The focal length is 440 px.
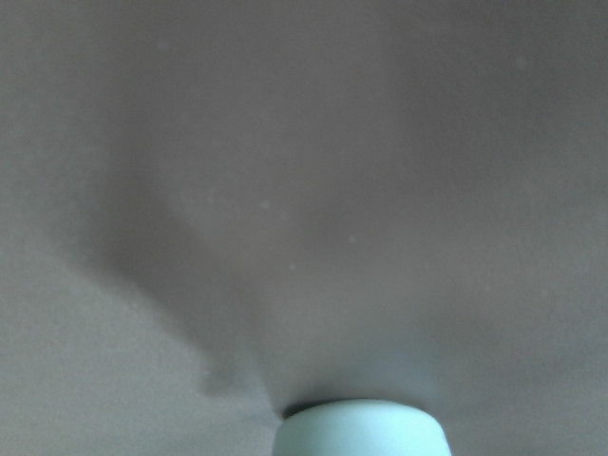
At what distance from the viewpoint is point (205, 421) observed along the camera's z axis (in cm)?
15.4

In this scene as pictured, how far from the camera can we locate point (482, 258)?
8.2 cm

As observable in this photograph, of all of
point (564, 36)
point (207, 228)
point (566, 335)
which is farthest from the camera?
point (566, 335)

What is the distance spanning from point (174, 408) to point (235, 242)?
90 millimetres

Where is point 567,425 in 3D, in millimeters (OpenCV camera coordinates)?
(96, 71, 160)

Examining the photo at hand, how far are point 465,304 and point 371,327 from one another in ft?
0.070

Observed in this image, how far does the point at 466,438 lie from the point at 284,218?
0.477 ft

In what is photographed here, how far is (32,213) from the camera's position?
72 mm

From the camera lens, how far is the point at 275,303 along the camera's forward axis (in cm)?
9.4

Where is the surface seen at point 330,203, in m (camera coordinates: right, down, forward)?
(0.004, -0.004, 0.071)

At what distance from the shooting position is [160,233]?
0.076m

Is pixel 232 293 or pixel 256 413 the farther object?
pixel 256 413

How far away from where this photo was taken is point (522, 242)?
79 mm

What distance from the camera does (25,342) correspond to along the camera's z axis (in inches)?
4.23

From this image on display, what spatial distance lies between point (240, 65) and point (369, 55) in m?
0.015

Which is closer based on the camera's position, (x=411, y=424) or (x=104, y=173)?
(x=104, y=173)

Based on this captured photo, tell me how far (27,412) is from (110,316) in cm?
8.1

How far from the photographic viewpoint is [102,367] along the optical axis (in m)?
0.119

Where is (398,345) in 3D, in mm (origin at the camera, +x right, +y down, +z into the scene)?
(23, 28, 110)

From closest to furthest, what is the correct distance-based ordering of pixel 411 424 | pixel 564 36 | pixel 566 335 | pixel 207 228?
pixel 564 36 < pixel 207 228 < pixel 566 335 < pixel 411 424

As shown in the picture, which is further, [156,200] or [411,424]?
[411,424]

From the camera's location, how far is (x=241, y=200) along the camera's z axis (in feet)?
0.230
